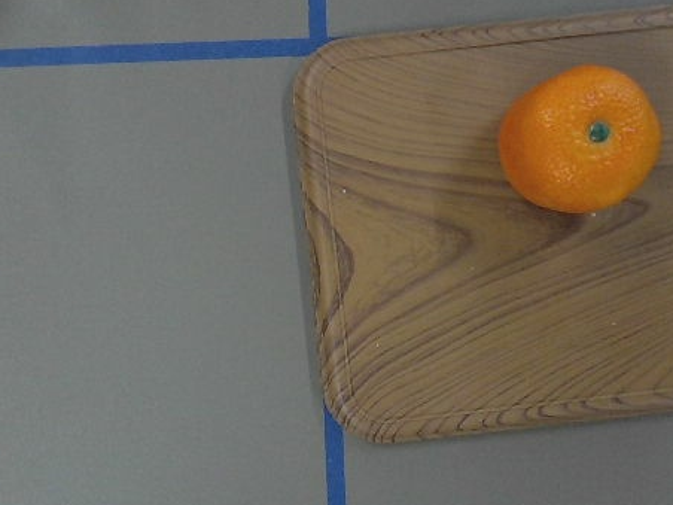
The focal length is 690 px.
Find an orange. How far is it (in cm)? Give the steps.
Pixel: (578, 139)
Endpoints: (548, 79), (610, 205)
Size in pixels = sqrt((610 - 548)**2 + (205 - 79)**2) = 140 px
True size ~ 6.6 cm
Depth = focal length * true size / size in pixels = 690 * 6.6 / 140 = 32.5 cm
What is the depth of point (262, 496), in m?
0.373
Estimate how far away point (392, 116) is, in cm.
36.8
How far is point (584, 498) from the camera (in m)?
0.374
